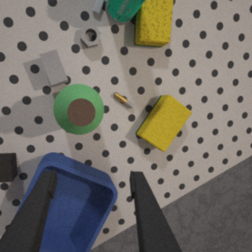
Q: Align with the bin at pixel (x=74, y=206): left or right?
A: left
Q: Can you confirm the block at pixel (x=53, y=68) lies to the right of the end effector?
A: nope
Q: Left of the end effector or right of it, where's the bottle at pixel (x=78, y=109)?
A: left
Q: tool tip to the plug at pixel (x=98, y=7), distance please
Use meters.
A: 0.316
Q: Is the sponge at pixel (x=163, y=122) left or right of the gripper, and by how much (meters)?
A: right 0.119
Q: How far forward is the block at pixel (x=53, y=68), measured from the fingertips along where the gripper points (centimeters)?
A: 21.1
